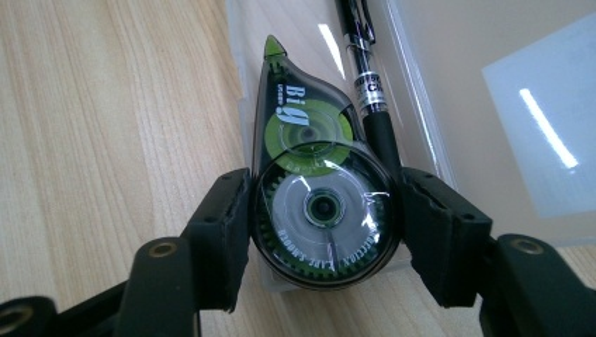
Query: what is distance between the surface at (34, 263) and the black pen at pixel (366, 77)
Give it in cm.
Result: 15.7
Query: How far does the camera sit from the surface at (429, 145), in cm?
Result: 13.3
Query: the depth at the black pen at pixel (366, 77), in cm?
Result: 13.3
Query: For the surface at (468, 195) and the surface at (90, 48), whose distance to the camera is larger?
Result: surface at (90, 48)
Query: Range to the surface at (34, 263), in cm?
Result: 12.2
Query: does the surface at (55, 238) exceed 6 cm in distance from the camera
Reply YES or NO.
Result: YES
